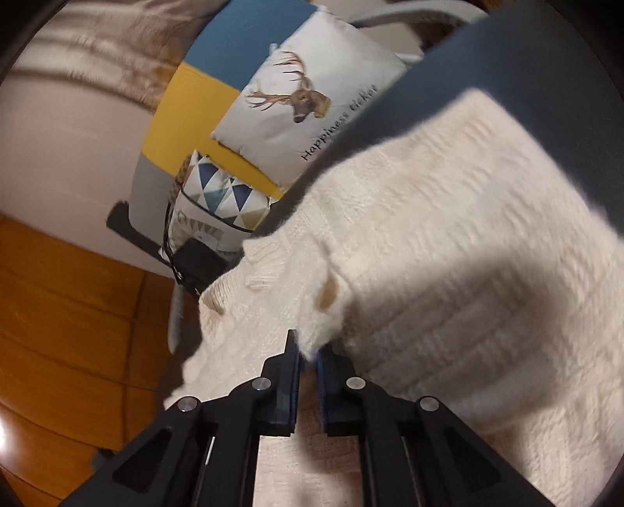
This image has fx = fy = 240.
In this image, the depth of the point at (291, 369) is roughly 8.9 centimetres.
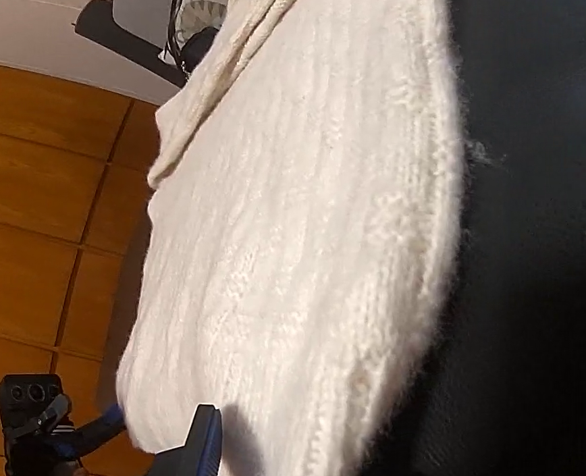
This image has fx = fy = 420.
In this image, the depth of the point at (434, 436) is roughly 8.5 centimetres.
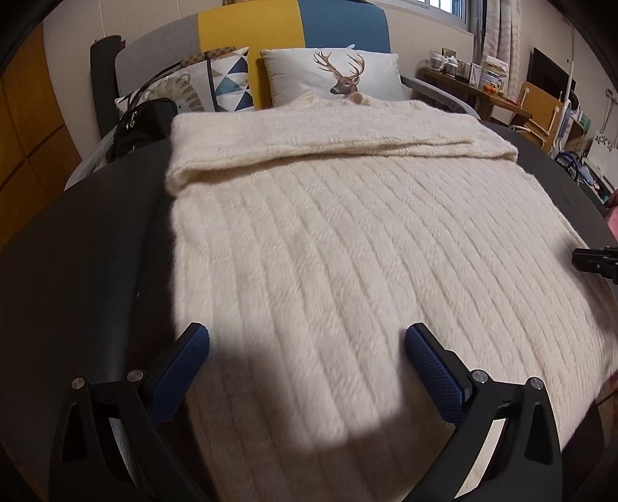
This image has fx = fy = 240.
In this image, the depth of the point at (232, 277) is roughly 14.1 centimetres.
